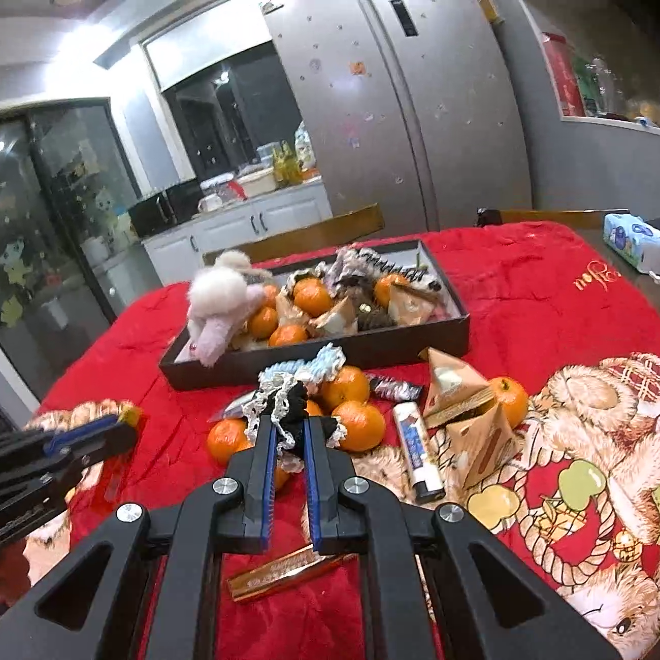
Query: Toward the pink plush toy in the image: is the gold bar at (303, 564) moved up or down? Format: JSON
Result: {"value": "up"}
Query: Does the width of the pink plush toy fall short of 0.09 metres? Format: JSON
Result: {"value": true}
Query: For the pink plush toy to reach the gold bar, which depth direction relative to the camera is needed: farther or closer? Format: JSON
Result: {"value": "closer"}
